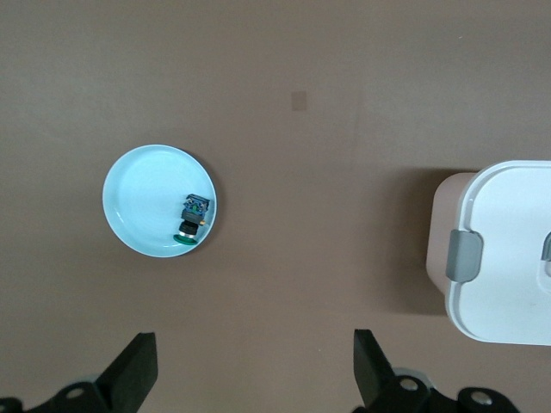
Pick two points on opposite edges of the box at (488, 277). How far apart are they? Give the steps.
Real span ~ 22.2 cm
Edge pixels: (488, 167), (488, 341)
Apparent span = 341 - 167 = 174 px
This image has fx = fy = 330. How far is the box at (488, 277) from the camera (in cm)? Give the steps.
Distance from the camera = focal length * real span / apparent span = 330 * 22.2 / 174 = 42.1 cm
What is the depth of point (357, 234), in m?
0.561
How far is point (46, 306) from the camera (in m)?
0.592
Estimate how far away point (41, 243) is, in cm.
57.1
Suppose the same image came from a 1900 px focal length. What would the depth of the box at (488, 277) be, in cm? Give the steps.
Distance from the camera = focal length * real span / apparent span = 1900 * 22.2 / 174 = 242.4 cm
